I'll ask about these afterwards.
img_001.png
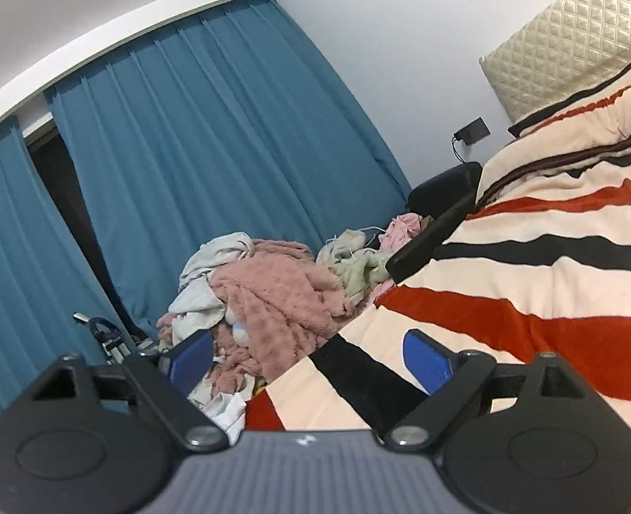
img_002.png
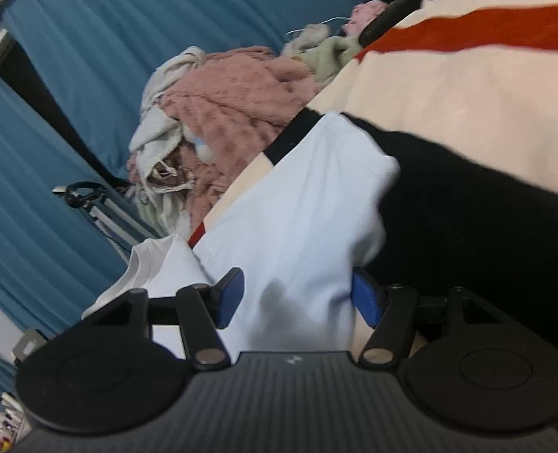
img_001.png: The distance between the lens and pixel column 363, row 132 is 7 feet.
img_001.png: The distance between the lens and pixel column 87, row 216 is 5 feet.
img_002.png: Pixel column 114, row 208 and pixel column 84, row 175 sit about 1 foot from each other.
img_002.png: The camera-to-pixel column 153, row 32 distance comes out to 4 feet.
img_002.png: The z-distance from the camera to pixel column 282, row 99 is 3 feet.
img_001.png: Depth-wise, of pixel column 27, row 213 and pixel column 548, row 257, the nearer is pixel column 548, row 257.
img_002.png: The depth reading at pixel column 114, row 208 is 4 feet.
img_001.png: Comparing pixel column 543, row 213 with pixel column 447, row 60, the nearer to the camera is pixel column 543, row 213.
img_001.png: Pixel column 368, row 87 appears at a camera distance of 6 feet.
